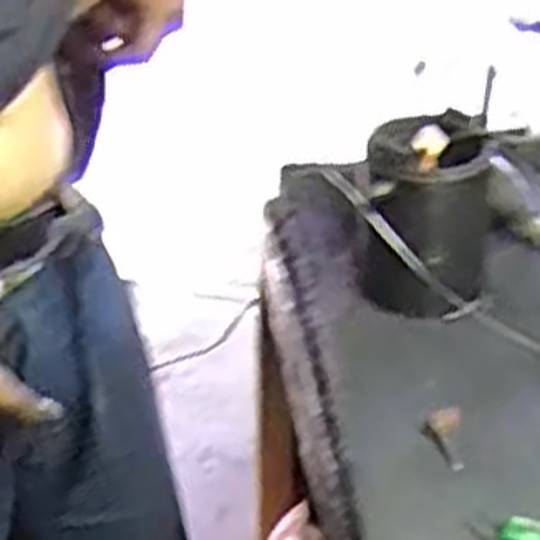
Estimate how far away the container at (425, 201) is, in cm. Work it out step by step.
Opposite edges: (450, 109), (437, 319)
Real size: about 18.3 cm
Size in the image = sqrt((450 - 437)^2 + (319 - 109)^2) = 210 px
Focal length: about 1140 px
Depth = focal length * real size / size in the image = 1140 * 18.3 / 210 = 99.3 cm
